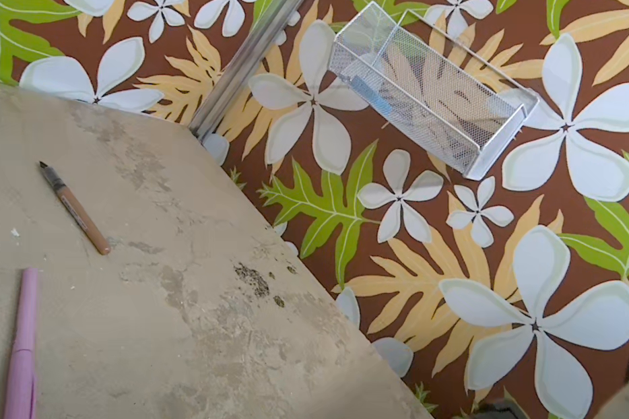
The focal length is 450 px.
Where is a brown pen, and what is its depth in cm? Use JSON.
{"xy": [50, 174], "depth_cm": 46.1}
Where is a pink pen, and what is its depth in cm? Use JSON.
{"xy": [19, 398], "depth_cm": 28.1}
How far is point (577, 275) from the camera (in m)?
0.651
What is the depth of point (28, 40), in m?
0.561
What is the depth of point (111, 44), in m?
0.648
